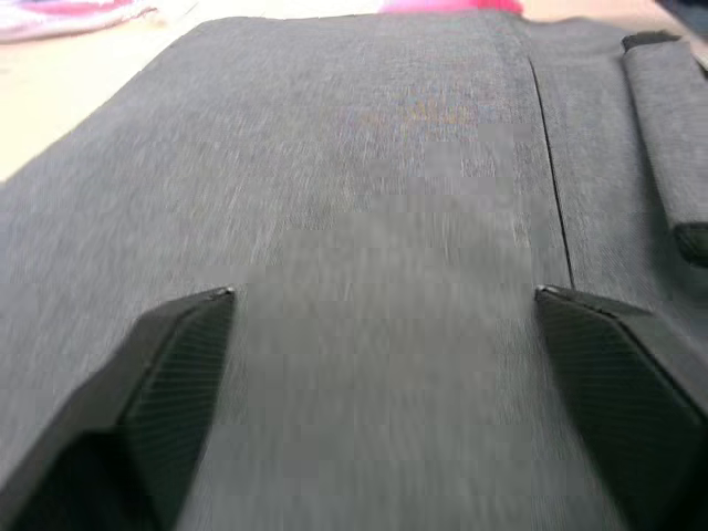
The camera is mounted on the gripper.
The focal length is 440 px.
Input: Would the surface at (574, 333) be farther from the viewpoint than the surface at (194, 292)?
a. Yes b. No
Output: b
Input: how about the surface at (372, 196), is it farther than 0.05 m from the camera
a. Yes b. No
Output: a
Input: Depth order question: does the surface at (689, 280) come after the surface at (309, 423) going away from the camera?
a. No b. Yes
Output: b
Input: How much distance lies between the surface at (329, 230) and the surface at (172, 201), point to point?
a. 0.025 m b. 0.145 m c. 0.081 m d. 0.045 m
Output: d
